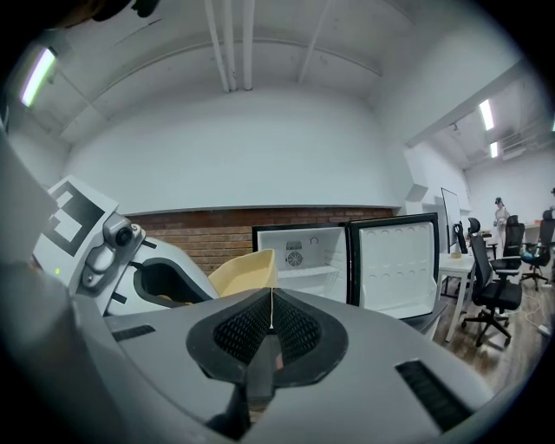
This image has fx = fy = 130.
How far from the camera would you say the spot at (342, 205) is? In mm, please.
Approximately 1048 mm.

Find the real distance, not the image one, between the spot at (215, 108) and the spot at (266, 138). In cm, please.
Approximately 65.8 cm.

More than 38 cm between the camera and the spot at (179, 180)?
Yes.

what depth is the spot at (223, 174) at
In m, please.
Approximately 0.920 m.

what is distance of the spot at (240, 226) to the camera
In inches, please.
Approximately 40.5 in.

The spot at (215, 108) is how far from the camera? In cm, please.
Approximately 98.3 cm.

